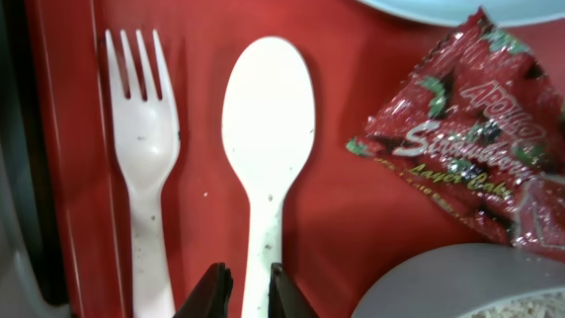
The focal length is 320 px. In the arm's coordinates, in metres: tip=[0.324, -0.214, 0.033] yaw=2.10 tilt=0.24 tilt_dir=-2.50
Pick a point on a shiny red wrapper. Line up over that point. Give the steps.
Shiny red wrapper: at (464, 134)
Spot straight below the gripper: (249, 235)
Gap right in the picture ≈ 0.074 m
Gap up in the picture ≈ 0.041 m
Picture right, in the arm's axes = (cos(yaw), sin(yaw)) = (cos(2.10), sin(2.10)) = (-0.505, 0.863)
Picture up, in the arm's axes = (-sin(yaw), cos(yaw)) = (-0.863, -0.505)
Move = gap right · picture right + gap up · picture up = 0.074 · (-0.505, 0.863) + 0.041 · (-0.863, -0.505) = (-0.073, 0.043) m
New position = tip + move = (0.324, -0.214) + (-0.073, 0.043) = (0.251, -0.171) m
Length of the move = √((-0.073)² + 0.043²) = 0.085 m
Lined up already (within 0.02 m)? 0.085 ≥ 0.02, so no
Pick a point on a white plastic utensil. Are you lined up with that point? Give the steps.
White plastic utensil: at (270, 101)
Spot straight below the gripper: (249, 235)
Gap right in the picture ≈ 0.007 m
Gap up in the picture ≈ 0.052 m
Picture right, in the arm's axes = (cos(yaw), sin(yaw)) = (cos(2.10), sin(2.10)) = (-0.505, 0.863)
Picture up, in the arm's axes = (-sin(yaw), cos(yaw)) = (-0.863, -0.505)
Move = gap right · picture right + gap up · picture up = 0.007 · (-0.505, 0.863) + 0.052 · (-0.863, -0.505) = (-0.048, -0.020) m
New position = tip + move = (0.324, -0.214) + (-0.048, -0.020) = (0.276, -0.234) m
Length of the move = √((-0.048)² + (-0.020)²) = 0.052 m
Lined up (within 0.02 m)? 0.052 ≥ 0.02, so no
